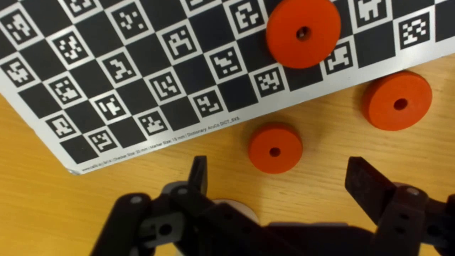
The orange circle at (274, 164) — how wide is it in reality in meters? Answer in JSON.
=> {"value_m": 0.036}
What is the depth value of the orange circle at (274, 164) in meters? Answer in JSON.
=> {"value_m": 0.178}
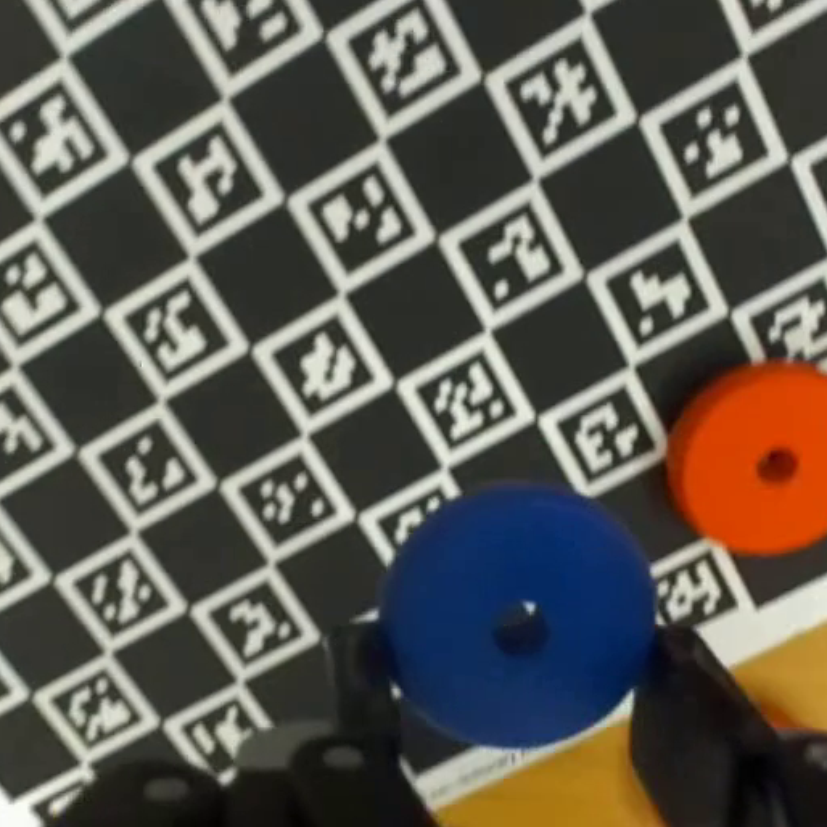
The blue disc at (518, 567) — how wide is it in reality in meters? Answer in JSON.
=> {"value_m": 0.038}
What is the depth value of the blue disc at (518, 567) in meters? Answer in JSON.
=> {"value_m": 0.161}
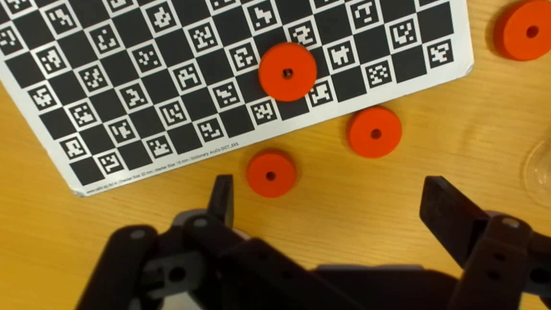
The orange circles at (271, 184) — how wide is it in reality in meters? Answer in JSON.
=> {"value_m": 0.037}
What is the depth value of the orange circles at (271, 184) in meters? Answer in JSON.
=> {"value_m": 0.258}
